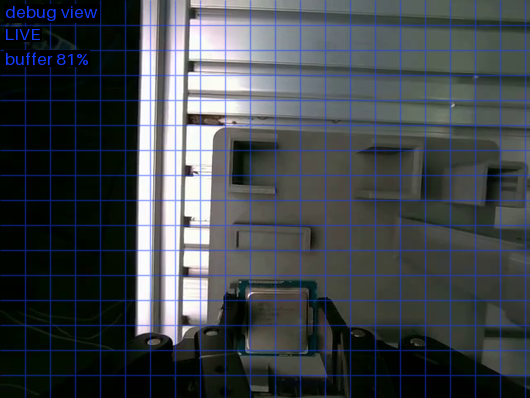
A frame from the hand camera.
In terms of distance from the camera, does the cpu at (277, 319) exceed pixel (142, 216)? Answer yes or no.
no
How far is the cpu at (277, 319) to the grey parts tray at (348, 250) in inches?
approximately 5 inches
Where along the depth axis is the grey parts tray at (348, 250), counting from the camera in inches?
approximately 10 inches
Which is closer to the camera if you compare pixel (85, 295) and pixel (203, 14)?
pixel (203, 14)
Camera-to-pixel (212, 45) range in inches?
approximately 10 inches
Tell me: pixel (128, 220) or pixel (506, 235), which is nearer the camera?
pixel (506, 235)
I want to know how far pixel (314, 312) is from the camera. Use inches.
approximately 6 inches
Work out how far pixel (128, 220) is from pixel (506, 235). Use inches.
approximately 42 inches
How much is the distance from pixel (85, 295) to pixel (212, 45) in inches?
approximately 45 inches
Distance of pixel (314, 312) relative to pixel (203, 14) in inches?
approximately 9 inches
